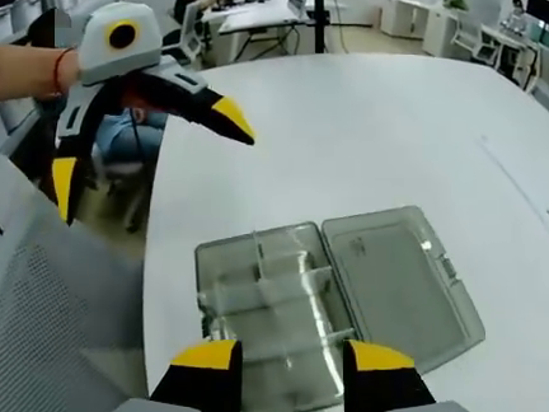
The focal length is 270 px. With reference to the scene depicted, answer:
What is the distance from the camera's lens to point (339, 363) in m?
0.20

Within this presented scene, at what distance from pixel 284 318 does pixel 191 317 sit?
0.09 metres

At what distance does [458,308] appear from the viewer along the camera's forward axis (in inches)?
7.46

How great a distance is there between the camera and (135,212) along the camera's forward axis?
1262 mm

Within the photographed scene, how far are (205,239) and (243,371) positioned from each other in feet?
0.50

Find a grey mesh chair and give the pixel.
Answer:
(38, 357)

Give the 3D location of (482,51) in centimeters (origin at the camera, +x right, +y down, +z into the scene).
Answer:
(239.3, -191.0, 207.5)

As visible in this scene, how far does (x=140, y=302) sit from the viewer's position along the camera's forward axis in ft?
0.87

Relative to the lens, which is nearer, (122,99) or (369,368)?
(369,368)

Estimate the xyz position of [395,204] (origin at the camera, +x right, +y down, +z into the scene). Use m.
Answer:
(0.148, -0.004, 0.306)

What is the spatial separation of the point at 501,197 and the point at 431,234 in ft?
0.63

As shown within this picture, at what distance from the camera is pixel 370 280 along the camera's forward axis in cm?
22.3

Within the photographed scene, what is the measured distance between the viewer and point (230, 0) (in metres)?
2.08

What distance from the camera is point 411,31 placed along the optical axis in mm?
3400

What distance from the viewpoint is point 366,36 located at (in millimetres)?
3433

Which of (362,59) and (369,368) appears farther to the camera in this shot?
(362,59)

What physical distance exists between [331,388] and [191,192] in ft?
0.94

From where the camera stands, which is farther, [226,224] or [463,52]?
[463,52]
